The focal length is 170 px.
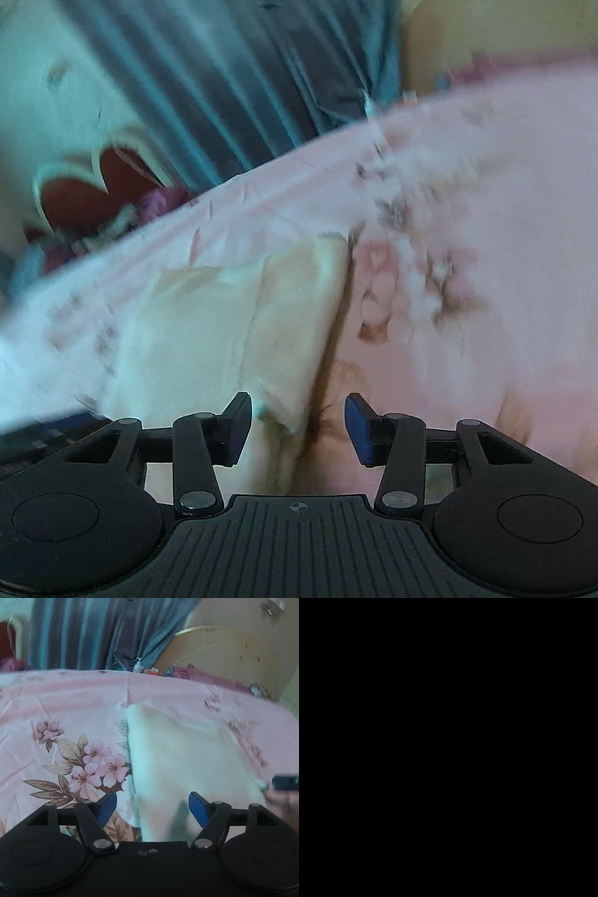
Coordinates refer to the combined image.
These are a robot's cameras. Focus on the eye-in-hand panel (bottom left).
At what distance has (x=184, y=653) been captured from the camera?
4.544 ft

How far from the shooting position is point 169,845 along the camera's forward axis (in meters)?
0.060

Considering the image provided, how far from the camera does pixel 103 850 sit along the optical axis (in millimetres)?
58

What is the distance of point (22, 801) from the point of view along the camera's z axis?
0.442 ft

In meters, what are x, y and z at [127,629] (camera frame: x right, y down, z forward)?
(-0.184, -0.948, 1.131)

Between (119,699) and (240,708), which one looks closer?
(119,699)

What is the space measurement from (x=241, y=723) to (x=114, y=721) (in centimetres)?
32.2

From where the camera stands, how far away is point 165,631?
46.62 inches

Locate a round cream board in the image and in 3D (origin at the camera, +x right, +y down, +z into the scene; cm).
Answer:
[222,653], at (72.9, -95.9, 143.0)

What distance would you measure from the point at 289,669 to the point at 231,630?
4.198 ft

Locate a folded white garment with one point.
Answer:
(187, 757)

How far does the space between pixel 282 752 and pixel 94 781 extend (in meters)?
0.452

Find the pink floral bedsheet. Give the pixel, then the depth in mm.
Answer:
(43, 718), 230 mm

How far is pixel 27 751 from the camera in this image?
18.0 cm

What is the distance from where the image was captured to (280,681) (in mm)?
1795

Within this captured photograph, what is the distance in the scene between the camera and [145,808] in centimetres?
16.6

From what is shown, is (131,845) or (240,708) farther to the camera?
(240,708)

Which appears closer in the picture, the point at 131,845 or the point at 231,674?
the point at 131,845

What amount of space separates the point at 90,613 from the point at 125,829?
1.447 m

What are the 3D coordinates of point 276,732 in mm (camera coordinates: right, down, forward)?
(402, -51, 431)
